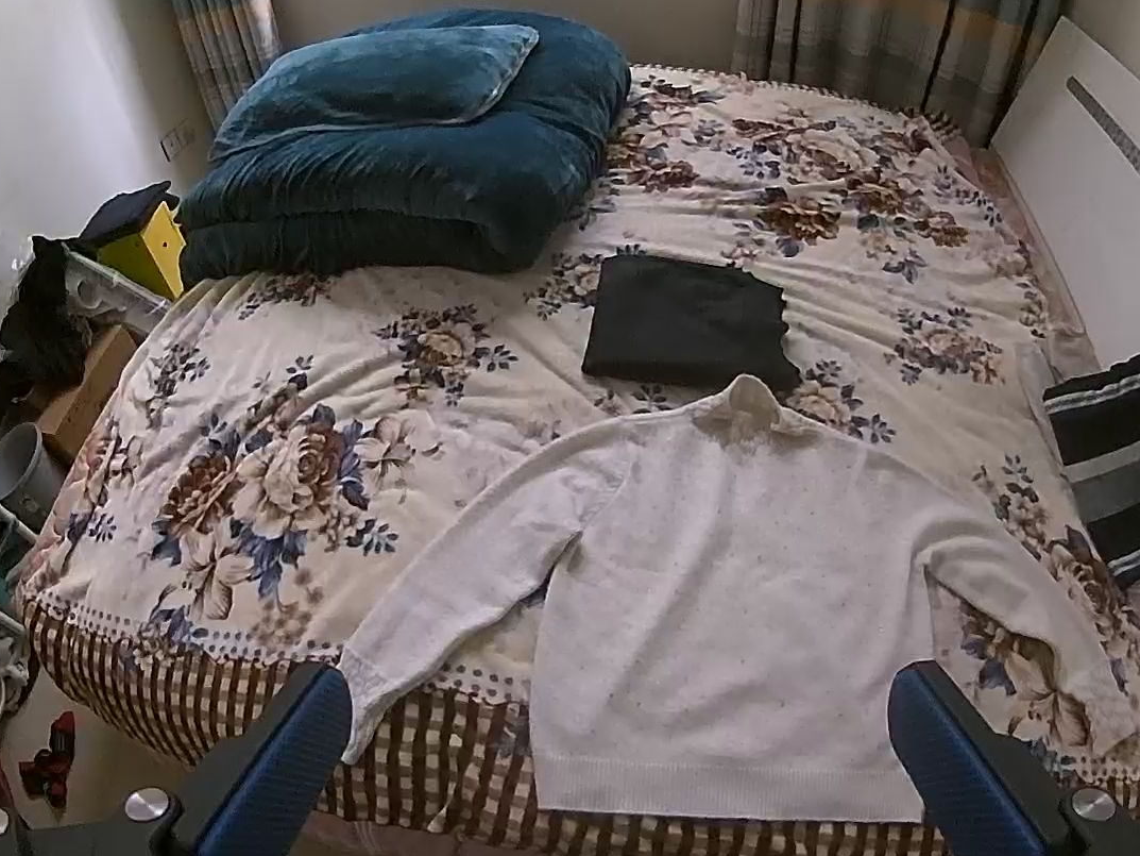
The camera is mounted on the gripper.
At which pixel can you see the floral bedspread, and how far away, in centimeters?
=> (357,445), 86 cm
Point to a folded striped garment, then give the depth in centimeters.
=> (1119,464), 82 cm
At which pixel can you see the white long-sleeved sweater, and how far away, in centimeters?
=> (719,593), 76 cm
